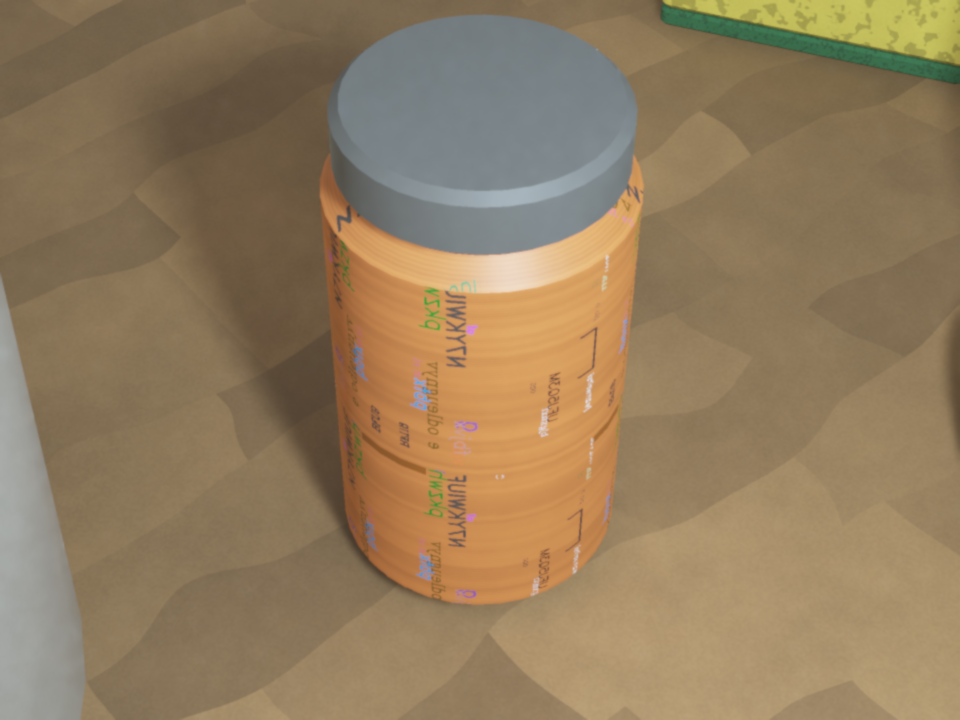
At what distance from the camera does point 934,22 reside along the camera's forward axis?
497mm

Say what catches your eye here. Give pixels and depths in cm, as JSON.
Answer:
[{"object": "jar", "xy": [480, 300], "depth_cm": 30.0}]

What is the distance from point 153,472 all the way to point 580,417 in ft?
0.394

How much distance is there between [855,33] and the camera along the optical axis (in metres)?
0.509

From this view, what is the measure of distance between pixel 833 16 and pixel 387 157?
0.257 metres

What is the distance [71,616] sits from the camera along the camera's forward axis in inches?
13.62

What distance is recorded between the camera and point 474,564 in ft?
1.168

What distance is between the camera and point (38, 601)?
31.2 cm

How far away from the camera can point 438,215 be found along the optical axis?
0.953 feet

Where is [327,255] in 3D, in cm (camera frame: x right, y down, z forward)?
(-3.0, -2.0, 32.2)

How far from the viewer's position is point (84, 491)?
0.396 m

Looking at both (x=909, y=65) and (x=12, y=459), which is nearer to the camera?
(x=12, y=459)

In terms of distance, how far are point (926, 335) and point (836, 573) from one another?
0.085 m

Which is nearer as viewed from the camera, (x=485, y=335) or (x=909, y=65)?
(x=485, y=335)

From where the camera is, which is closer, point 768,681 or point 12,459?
point 12,459

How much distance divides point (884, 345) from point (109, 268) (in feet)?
0.679

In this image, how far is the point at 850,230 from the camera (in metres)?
0.463

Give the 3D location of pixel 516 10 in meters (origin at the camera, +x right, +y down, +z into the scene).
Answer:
(0.012, -0.113, 0.537)
